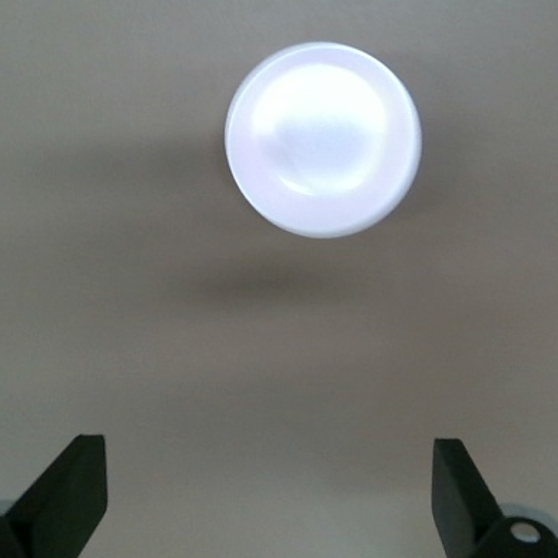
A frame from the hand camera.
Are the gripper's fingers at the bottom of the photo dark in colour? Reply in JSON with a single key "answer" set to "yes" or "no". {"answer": "yes"}
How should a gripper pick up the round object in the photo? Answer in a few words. Gently, by its rim.
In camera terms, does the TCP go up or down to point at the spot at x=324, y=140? up
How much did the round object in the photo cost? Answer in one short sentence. I can't tell its price from the photo.
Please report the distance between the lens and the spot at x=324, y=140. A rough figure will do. 383 millimetres
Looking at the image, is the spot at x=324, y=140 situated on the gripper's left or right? right
